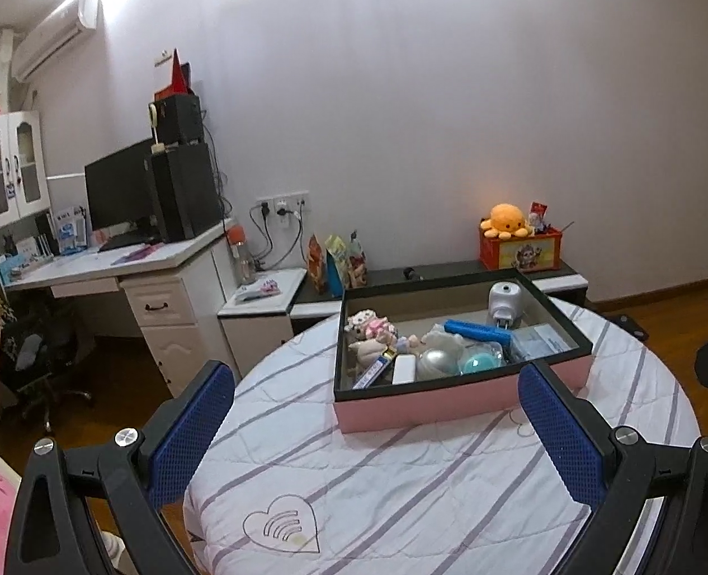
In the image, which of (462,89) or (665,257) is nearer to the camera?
(462,89)

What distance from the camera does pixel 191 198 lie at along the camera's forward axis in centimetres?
123.8

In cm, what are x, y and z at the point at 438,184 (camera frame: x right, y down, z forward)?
(36.0, -44.2, 140.6)

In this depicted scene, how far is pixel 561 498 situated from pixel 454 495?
9.4 cm

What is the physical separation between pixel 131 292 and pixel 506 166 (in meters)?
1.629

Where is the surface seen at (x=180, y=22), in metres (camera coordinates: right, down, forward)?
(-0.884, -1.265, 1.153)

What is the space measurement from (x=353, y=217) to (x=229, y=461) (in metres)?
1.287

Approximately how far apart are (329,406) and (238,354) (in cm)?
110.9

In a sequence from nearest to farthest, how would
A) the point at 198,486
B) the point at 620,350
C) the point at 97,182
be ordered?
the point at 198,486, the point at 620,350, the point at 97,182

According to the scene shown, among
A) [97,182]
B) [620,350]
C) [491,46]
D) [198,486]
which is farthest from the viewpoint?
[97,182]

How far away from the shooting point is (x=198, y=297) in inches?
46.79

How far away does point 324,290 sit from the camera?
55.89 inches

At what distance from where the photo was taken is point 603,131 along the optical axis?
1.211 meters

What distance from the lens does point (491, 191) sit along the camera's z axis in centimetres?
139.5

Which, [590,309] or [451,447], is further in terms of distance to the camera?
[590,309]

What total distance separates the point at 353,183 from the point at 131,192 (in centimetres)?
106.5

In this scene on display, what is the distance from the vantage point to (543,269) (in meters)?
1.292

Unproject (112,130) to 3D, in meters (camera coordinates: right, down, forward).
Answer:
(-1.333, -0.814, 1.391)

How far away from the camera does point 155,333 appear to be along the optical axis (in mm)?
1178

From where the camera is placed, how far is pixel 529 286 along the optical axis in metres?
0.462

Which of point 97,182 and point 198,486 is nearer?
point 198,486

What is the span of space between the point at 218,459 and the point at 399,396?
0.202 m

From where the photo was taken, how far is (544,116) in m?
1.231
